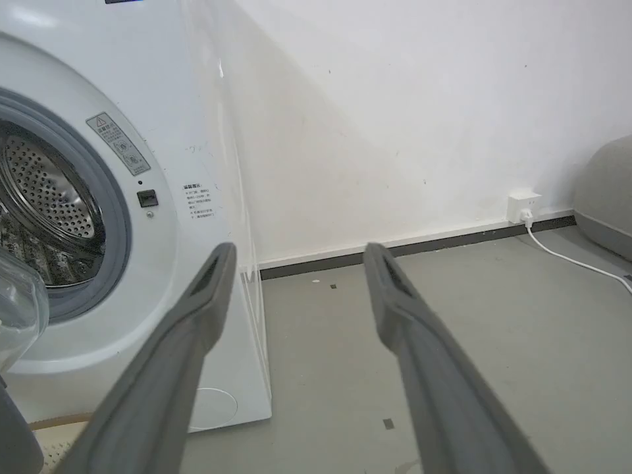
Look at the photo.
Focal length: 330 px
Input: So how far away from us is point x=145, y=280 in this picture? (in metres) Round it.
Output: 0.45
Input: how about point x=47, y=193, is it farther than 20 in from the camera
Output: yes
